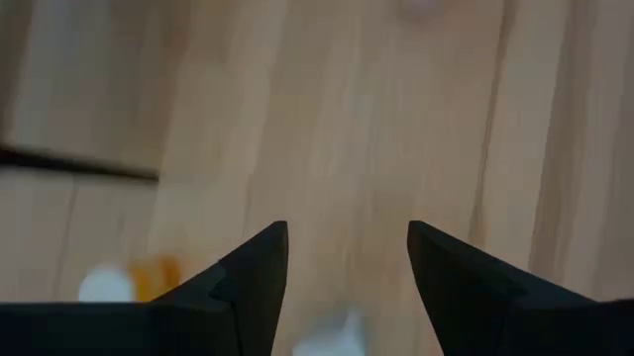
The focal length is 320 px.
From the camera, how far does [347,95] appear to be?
0.908ft

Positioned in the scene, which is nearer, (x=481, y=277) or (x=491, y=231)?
(x=481, y=277)

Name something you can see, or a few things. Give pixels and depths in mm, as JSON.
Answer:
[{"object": "white bottle", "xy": [327, 340], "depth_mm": 263}]

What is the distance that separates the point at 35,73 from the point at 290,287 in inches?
13.37

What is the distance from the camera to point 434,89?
0.872 ft

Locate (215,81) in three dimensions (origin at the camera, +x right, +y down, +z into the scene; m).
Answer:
(-0.096, -0.093, 0.296)

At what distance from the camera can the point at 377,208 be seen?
26.6cm

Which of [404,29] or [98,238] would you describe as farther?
[98,238]

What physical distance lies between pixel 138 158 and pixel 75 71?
0.385 feet

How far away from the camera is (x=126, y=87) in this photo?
1.017 ft

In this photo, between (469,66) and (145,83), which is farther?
(145,83)

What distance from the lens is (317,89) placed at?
0.281m

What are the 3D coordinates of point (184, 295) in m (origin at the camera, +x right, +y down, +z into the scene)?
(-0.025, 0.022, 0.060)

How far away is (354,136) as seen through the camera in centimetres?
27.3

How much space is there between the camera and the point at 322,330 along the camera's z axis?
0.265 metres

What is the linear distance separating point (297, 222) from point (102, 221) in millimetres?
189

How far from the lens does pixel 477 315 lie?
0.221ft

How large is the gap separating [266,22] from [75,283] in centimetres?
30.4
